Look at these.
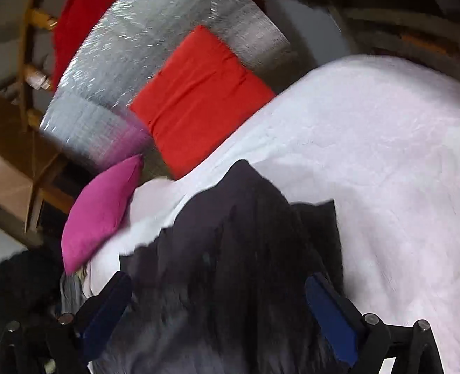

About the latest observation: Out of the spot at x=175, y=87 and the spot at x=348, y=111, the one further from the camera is the spot at x=175, y=87.
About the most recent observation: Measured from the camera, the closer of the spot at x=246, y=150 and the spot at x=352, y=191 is the spot at x=352, y=191.
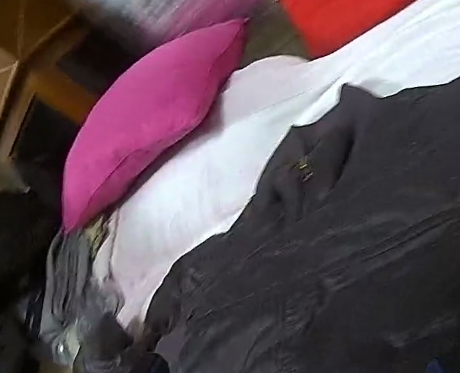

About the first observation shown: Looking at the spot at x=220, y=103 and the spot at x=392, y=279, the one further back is the spot at x=220, y=103.
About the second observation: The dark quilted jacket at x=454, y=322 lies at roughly fifteen centimetres from the camera.
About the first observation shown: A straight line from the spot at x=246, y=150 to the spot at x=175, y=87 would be thirty-eight centimetres long.
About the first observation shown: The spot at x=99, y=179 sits sixty-four centimetres from the camera.
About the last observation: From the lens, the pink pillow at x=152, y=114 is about fifty-seven centimetres away.
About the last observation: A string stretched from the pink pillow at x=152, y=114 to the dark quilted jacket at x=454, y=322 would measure forty-nine centimetres.
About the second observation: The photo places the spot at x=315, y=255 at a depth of twenty-eight centimetres.
